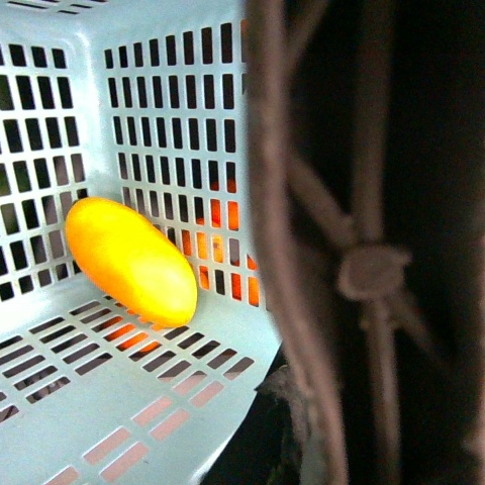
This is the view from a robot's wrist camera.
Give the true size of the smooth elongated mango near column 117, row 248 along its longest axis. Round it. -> 0.12 m
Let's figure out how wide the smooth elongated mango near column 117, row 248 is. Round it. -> 0.06 m
